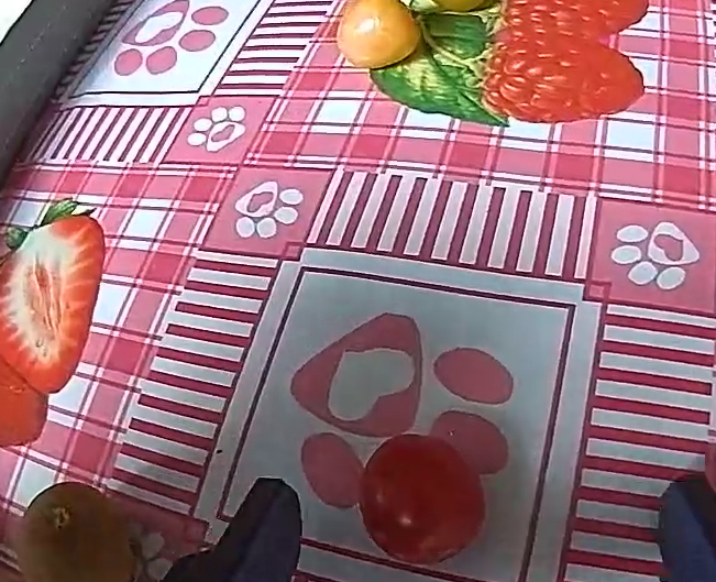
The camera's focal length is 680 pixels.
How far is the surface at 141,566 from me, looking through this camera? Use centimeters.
Approximately 13.5 centimeters.
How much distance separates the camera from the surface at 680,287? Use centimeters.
Approximately 13.6 centimeters.
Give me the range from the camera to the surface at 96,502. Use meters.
Approximately 0.127 meters.
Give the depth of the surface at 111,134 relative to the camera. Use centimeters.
Approximately 21.5 centimeters.
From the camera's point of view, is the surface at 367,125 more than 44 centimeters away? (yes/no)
No.
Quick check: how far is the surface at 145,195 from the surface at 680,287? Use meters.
Approximately 0.148 meters.
